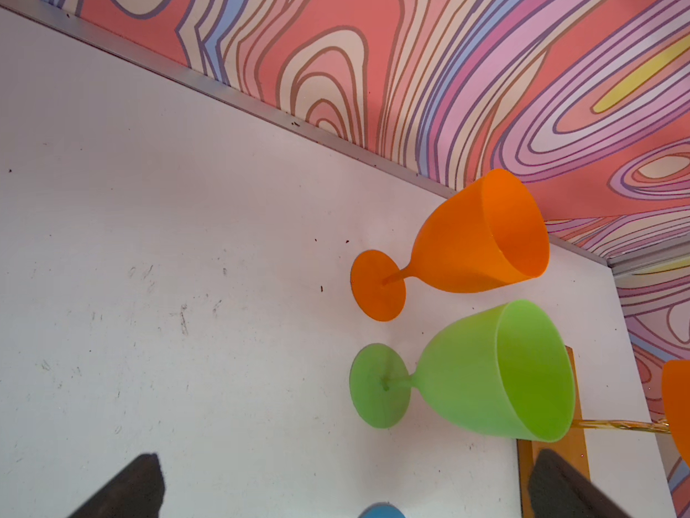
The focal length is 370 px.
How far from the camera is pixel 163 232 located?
0.303m

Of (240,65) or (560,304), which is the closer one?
(240,65)

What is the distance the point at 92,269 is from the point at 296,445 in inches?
8.00

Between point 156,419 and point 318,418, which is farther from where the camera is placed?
point 318,418

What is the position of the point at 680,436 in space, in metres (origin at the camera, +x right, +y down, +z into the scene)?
(0.262, 0.130, 0.291)

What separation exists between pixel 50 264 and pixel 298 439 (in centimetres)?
22.3

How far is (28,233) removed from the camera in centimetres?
25.3

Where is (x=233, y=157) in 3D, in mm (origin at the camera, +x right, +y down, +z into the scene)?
(-109, -92, 361)

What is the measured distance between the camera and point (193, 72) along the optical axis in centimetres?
38.3

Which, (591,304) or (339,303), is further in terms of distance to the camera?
(591,304)

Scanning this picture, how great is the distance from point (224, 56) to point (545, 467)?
1.342 feet

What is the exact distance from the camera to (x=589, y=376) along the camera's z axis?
0.593 meters

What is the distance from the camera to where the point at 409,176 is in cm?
52.6

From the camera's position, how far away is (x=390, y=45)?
1.227 feet

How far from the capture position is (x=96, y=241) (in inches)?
10.78

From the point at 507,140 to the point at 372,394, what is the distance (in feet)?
1.163

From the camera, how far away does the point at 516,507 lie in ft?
1.377
